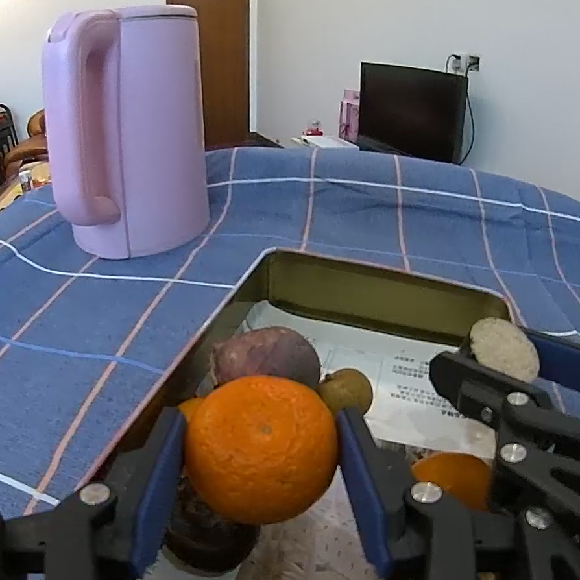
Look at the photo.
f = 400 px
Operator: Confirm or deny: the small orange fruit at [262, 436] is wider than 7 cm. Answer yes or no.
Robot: No
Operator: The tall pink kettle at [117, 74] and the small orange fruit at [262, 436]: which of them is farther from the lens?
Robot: The more distant is the tall pink kettle.
